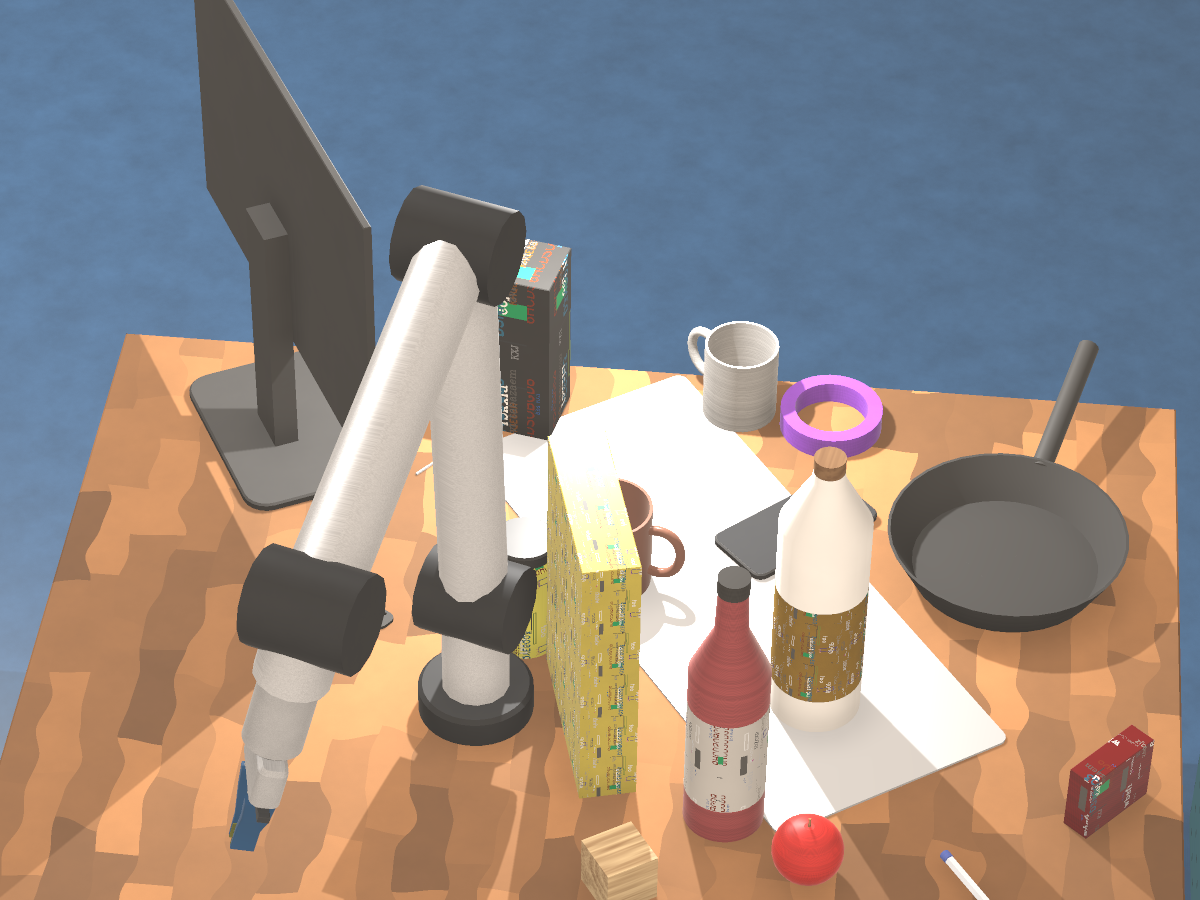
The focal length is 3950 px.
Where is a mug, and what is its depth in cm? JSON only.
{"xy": [737, 374], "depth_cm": 404.2}
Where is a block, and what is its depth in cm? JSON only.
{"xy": [619, 865], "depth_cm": 356.8}
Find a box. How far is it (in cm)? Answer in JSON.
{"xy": [593, 613], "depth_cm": 354.4}
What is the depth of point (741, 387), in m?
4.054
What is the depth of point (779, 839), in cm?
359.7
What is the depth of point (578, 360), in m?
5.153
